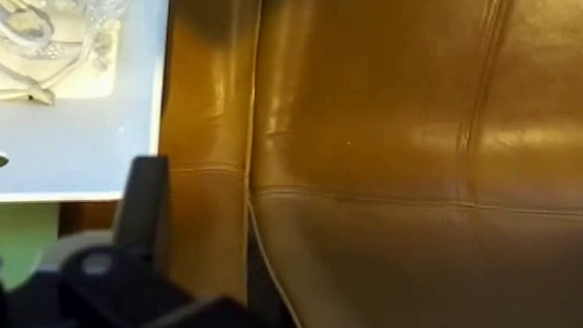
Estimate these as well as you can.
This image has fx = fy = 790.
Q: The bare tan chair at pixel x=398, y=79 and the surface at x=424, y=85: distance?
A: 26 mm.
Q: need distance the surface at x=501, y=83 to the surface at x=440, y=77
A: 60 mm.
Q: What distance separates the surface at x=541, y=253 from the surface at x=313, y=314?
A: 243 mm.
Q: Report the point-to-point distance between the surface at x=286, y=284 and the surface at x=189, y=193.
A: 107 mm.
